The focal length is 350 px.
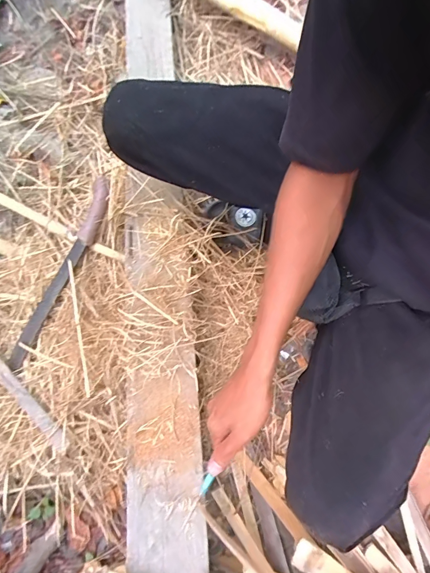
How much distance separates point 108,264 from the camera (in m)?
0.678

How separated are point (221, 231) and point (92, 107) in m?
0.456

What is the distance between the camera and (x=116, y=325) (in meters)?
0.568

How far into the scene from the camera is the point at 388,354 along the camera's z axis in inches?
16.25

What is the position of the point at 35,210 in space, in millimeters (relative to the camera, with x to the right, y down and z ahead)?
(-387, -163, 759)

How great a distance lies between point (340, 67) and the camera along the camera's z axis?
9.74 inches

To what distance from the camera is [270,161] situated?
20.12 inches

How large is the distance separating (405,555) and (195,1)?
1.205 meters

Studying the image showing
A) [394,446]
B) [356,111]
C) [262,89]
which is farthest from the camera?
[262,89]

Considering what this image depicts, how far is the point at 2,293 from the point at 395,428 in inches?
27.94

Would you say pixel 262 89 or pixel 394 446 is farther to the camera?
pixel 262 89

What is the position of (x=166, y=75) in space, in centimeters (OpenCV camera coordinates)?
(-10.3, -44.4, 73.6)

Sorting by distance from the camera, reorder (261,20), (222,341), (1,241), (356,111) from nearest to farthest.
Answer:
(356,111) < (222,341) < (1,241) < (261,20)

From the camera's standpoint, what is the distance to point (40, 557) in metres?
0.638

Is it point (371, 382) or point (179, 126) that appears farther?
point (179, 126)

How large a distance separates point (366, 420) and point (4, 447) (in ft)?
1.996

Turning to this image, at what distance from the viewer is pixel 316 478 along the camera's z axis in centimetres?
38.0

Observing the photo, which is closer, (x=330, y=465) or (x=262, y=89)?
(x=330, y=465)

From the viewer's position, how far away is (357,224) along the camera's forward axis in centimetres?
40.4

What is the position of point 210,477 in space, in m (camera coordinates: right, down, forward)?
(-0.005, 0.215, 0.401)

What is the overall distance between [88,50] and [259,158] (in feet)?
2.144

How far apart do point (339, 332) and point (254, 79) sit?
691 mm

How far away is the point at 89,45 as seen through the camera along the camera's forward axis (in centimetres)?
86.4
